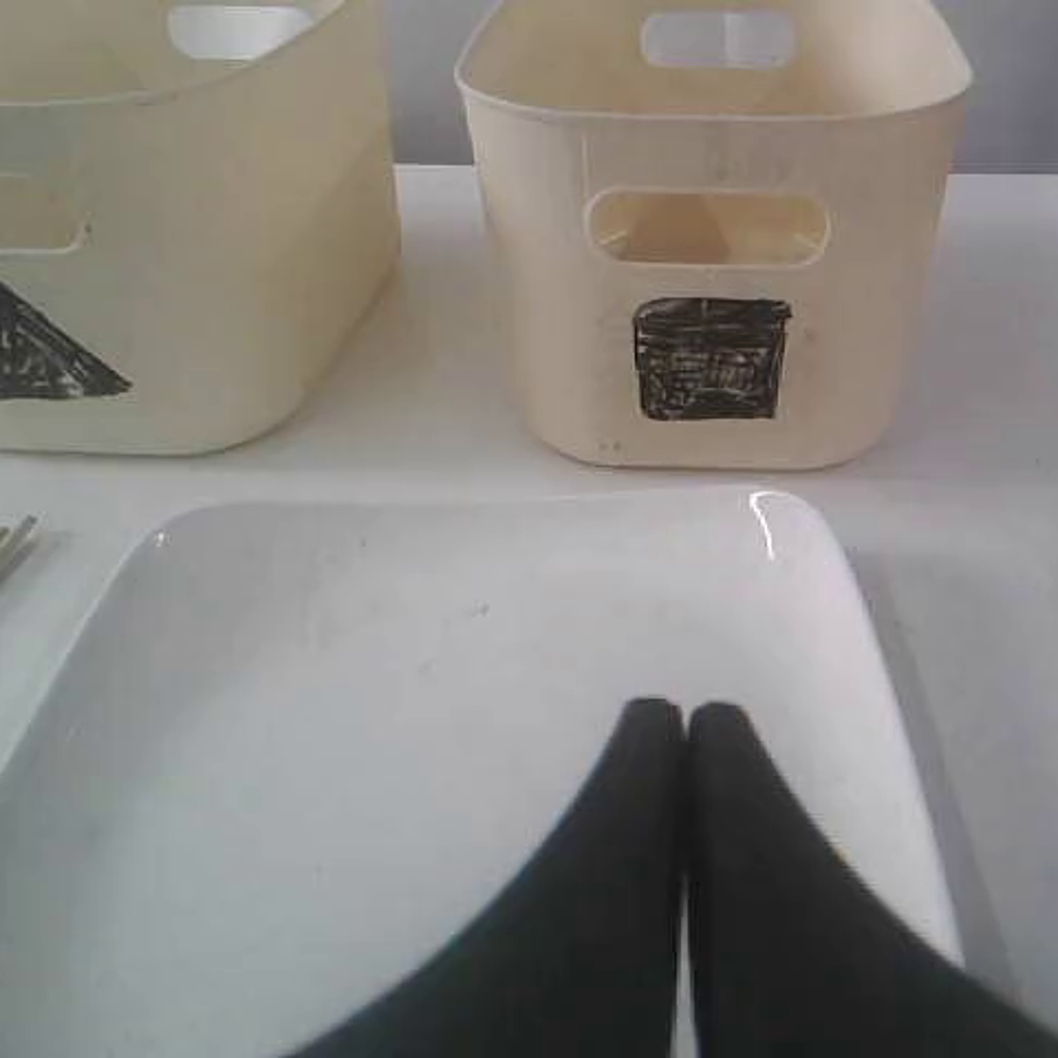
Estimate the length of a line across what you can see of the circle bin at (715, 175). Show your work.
Physical size ≈ 15.3 cm
Edge pixels: (492, 234), (933, 234)
Apparent size = 933 - 492 = 441 px
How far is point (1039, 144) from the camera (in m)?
0.77
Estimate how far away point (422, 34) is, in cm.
72.2
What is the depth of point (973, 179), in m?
0.71
